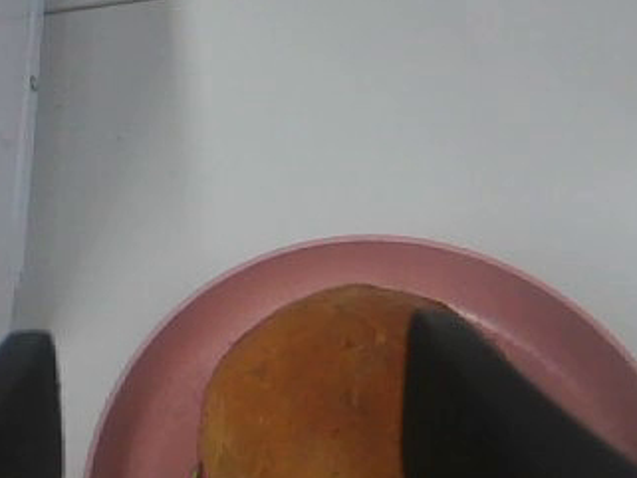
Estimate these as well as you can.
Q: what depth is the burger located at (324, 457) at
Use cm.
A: 28 centimetres or so.
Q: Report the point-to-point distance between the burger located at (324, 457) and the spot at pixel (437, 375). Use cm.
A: Somewhere around 18 centimetres.
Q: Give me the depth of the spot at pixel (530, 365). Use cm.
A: The depth is 40 centimetres.
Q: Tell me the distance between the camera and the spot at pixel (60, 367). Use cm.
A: Around 42 centimetres.
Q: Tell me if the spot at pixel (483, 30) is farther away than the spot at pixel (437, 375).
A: yes
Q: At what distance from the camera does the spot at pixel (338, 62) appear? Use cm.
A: It's about 53 centimetres away.
